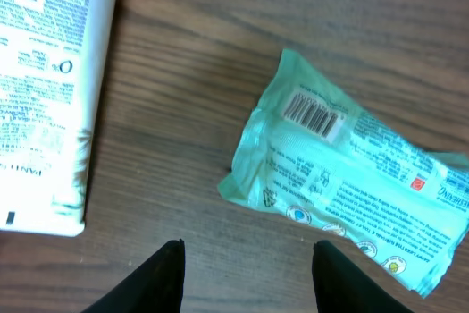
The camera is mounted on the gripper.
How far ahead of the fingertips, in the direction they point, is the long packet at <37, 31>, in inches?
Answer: About 2.2 inches.
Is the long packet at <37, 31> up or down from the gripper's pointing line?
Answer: It's up in the gripper's frame.
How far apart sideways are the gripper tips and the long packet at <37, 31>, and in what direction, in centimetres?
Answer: 8.8 centimetres to the left, more or less.
